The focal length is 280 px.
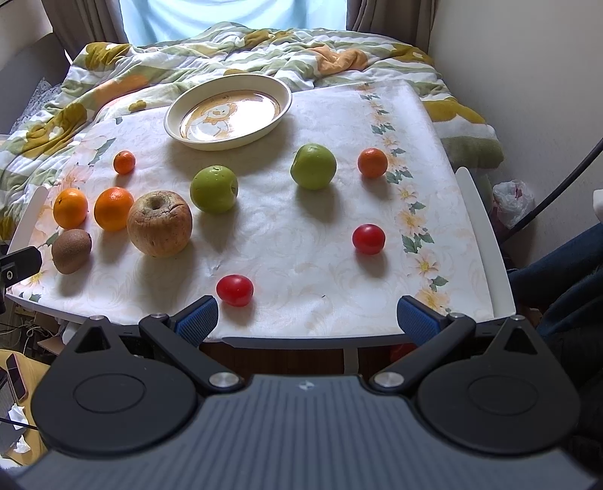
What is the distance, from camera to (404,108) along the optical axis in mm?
419

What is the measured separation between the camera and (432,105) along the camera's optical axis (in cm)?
60.1

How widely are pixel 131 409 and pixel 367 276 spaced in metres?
0.250

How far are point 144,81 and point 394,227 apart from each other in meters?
1.022

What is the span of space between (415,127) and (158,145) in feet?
1.314

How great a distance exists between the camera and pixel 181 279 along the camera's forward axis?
26.6 cm

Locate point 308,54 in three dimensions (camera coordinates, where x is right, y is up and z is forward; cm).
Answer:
(1.2, 60.7, 82.5)

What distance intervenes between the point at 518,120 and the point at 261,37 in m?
1.068

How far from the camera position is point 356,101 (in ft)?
1.420

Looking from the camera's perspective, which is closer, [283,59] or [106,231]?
[106,231]

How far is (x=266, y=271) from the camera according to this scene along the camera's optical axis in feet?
0.897

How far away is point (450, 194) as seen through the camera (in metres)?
0.313

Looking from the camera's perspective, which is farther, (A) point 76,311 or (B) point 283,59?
(B) point 283,59

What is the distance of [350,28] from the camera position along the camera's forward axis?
1228 millimetres

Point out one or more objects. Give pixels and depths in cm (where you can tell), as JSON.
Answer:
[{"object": "cloth-covered table", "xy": [302, 245], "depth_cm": 28.9}, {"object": "phone", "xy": [17, 377]}, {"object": "kiwi", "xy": [72, 251], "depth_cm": 24.9}, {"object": "wall", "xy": [528, 94], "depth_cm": 56.1}, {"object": "white bag", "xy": [514, 198], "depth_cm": 65.5}, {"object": "cream plate", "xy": [228, 141], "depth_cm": 33.2}]

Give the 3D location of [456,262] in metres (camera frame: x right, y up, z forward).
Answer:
(0.162, -0.033, 0.268)

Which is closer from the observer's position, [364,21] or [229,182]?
[229,182]

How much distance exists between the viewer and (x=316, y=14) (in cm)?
123.7
